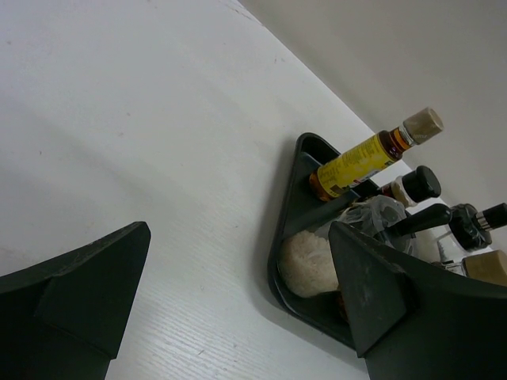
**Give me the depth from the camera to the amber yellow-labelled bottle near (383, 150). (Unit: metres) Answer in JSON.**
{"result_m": 0.316}

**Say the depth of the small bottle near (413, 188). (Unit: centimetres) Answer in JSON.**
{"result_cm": 34.9}

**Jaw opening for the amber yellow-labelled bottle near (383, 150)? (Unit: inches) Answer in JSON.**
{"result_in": 1.4}

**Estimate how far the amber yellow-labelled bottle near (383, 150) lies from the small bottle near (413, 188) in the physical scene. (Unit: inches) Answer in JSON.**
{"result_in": 2.8}

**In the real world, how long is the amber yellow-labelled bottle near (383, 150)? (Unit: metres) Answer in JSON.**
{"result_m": 0.151}

